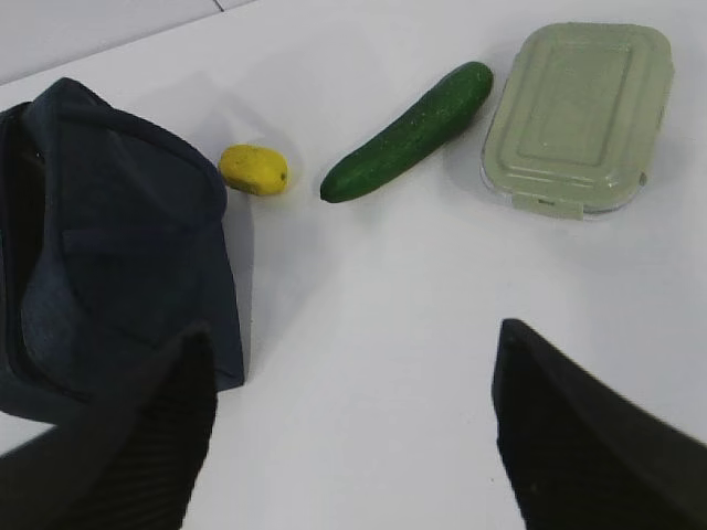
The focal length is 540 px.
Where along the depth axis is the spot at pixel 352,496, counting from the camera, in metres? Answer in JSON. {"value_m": 0.39}
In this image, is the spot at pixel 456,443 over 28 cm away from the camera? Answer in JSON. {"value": true}
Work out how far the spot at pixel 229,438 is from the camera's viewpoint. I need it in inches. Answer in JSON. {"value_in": 17}
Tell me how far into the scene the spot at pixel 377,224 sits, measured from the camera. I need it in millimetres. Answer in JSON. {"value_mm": 466}
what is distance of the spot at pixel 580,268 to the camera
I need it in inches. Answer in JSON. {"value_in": 15}
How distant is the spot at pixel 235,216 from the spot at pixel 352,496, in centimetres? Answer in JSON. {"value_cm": 27}
